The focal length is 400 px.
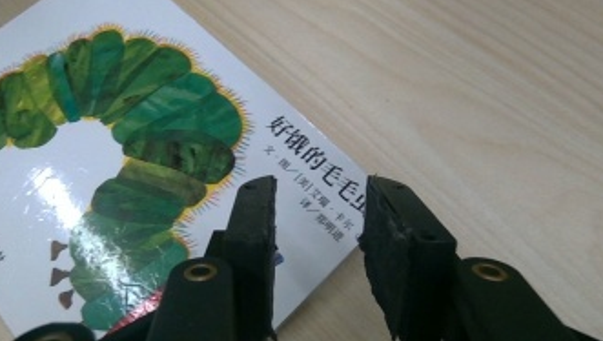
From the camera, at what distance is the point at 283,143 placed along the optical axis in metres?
0.156

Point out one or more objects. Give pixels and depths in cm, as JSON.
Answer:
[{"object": "book", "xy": [82, 146], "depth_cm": 15.7}]

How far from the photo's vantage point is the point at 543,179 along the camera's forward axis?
0.161 m

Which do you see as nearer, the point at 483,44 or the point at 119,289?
the point at 119,289

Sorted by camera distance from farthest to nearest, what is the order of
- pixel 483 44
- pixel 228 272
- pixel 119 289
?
pixel 483 44 > pixel 119 289 > pixel 228 272

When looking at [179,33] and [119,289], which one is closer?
[119,289]

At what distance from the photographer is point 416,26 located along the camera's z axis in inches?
7.47

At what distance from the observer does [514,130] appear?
0.555 feet

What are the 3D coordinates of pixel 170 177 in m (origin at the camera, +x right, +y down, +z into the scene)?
(-0.051, 0.003, 0.153)

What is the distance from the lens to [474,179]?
0.161 meters

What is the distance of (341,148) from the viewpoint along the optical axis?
167 mm

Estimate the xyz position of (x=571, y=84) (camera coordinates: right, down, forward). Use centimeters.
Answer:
(11.7, -3.7, 17.7)

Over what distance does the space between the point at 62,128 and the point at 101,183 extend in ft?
0.103

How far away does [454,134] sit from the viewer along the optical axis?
0.553ft

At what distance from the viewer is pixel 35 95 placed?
0.167 m

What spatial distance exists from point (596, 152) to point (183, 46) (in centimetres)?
17.8

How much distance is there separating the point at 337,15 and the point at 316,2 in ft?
0.043

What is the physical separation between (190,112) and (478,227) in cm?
12.3
